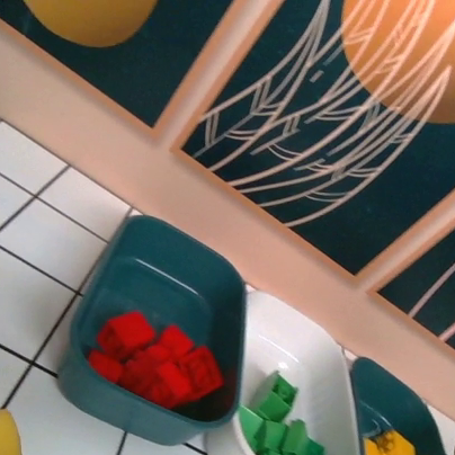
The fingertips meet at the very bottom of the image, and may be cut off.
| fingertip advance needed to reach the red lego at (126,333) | 280 millimetres |
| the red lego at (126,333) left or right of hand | left |
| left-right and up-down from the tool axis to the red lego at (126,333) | 101 millimetres left, 166 millimetres down |
